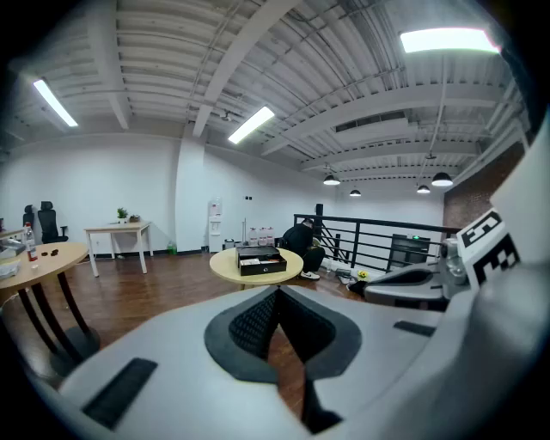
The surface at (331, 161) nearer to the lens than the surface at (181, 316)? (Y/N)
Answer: N
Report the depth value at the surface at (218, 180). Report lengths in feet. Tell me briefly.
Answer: 10 feet from the camera.
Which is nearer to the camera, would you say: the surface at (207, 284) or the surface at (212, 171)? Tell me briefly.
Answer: Looks like the surface at (207, 284).
